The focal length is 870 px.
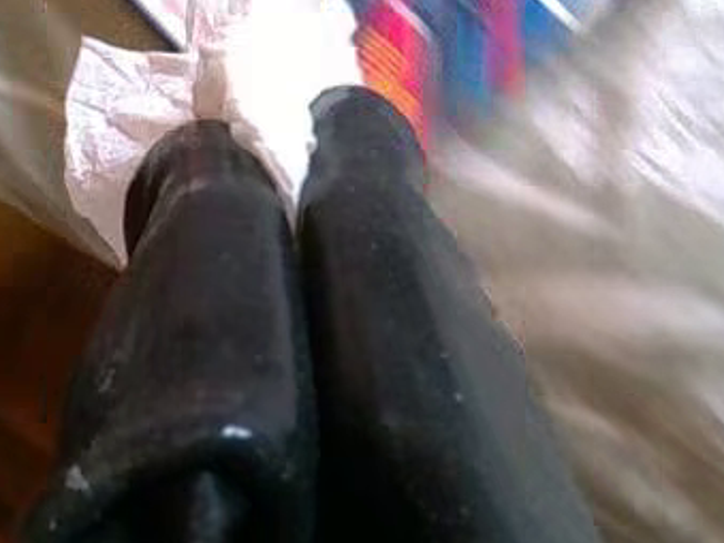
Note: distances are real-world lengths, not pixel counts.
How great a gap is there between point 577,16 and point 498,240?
6.2cm

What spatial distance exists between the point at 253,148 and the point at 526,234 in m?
0.171

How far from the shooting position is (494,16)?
0.219 metres

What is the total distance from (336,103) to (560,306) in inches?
6.78

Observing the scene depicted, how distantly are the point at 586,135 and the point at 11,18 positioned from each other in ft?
0.517

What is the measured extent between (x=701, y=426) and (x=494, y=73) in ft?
0.412

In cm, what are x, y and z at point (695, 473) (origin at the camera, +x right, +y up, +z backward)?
(10.1, -6.2, -27.9)

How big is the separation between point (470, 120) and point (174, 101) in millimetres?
144

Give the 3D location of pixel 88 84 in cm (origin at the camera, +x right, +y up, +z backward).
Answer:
(-3.5, 2.4, -10.4)

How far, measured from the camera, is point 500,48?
223mm

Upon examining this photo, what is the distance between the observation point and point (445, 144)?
0.231 metres

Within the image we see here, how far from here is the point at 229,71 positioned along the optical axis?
89 mm

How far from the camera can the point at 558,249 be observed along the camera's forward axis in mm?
243

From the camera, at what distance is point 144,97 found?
9.8 centimetres

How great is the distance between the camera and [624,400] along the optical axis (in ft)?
0.880

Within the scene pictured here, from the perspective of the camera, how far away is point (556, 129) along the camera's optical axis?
23.2cm

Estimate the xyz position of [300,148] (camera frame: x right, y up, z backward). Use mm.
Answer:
(-6, 12, -80)

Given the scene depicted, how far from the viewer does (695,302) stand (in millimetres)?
247
